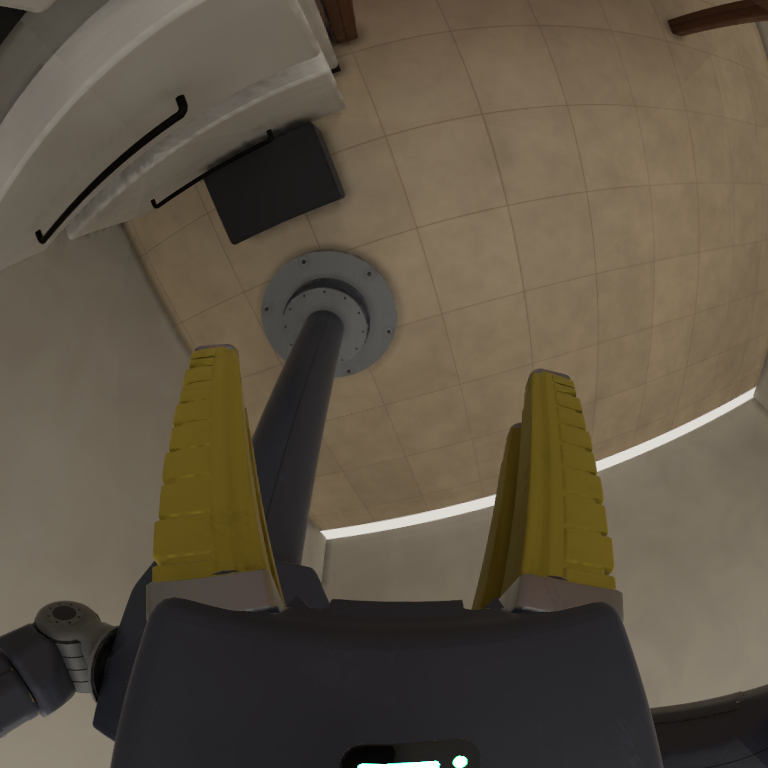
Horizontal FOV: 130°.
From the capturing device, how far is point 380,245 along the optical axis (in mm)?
1177

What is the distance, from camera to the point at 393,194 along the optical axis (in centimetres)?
107.2

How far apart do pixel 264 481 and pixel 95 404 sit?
812 mm

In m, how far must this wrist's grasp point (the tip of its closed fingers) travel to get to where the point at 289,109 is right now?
0.929

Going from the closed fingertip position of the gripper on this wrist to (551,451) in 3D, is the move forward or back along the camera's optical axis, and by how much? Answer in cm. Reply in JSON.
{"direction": "back", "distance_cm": 5.6}

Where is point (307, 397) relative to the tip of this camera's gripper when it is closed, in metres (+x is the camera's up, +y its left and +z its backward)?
(-0.024, 0.171, -0.600)

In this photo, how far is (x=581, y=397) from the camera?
5.165ft

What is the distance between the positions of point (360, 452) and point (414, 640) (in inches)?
68.39

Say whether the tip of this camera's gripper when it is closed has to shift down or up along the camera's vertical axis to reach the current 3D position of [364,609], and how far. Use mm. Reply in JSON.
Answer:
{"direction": "down", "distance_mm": 34}

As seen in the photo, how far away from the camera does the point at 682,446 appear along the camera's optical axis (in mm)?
1728

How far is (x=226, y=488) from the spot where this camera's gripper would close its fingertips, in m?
0.087

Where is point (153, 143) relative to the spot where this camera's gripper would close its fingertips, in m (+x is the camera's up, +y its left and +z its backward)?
(0.503, 0.476, -0.314)

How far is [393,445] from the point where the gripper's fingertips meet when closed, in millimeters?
1604

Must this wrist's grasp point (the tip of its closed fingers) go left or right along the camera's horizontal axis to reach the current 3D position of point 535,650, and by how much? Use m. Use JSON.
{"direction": "right", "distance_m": 0.025}

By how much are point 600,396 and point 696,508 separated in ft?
3.467

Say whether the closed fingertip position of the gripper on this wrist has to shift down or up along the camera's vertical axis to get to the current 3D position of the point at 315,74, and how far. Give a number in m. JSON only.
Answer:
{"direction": "up", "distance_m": 0.669}

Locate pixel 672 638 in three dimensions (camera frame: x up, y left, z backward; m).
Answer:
(-1.270, -1.439, -0.897)

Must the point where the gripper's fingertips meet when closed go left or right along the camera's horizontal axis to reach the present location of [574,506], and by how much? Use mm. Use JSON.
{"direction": "right", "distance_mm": 48}

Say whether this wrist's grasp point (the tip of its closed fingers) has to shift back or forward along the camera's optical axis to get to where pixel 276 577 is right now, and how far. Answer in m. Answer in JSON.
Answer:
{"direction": "back", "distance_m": 0.065}

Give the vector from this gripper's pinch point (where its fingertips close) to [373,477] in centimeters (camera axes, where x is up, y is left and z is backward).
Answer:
(-51.9, 5.9, -170.9)
